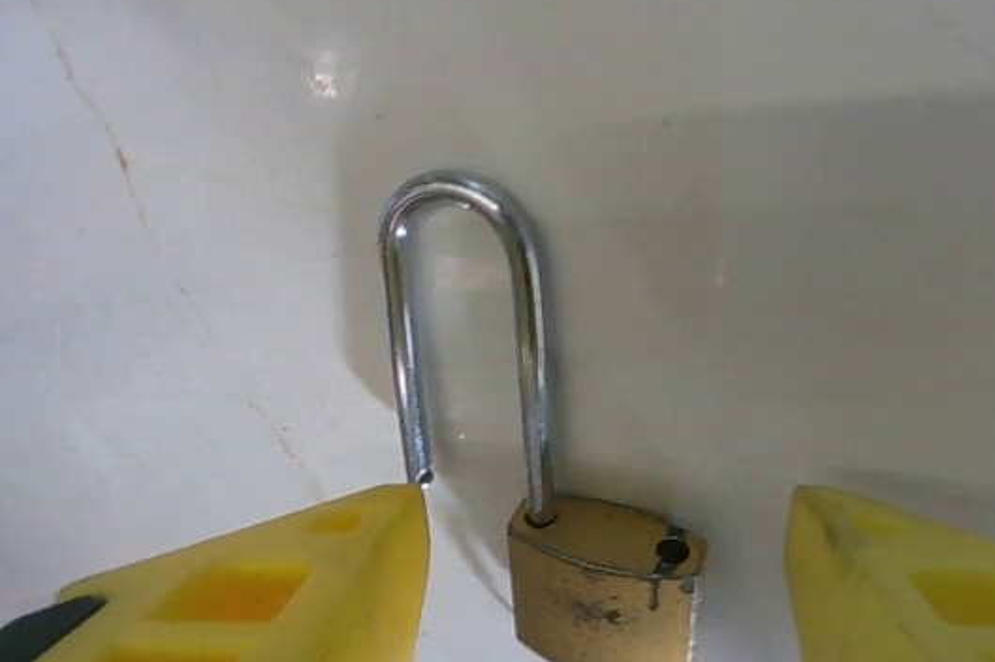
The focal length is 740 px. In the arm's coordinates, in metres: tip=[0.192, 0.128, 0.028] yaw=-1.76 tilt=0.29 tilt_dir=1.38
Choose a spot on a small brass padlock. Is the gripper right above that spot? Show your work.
Small brass padlock: at (606, 587)
Where the gripper would land: (641, 439)
Error right in the picture ≈ 0.000 m
Error up in the picture ≈ -0.012 m
Picture right, in the arm's axes = (cos(yaw), sin(yaw)) = (cos(-1.76), sin(-1.76)) = (-0.188, -0.982)
Picture up, in the arm's axes = (-sin(yaw), cos(yaw)) = (0.982, -0.188)
Move = error right × picture right + error up × picture up = 0.000 × (-0.188, -0.982) + (-0.012) × (0.982, -0.188) = (-0.012, 0.002) m
Goal = tip + move = (0.192, 0.128) + (-0.012, 0.002) = (0.180, 0.130) m
Distance to move = √((-0.012)² + 0.002²) = 0.012 m
Lined up (within 0.02 m)? 0.012 < 0.02, so yes
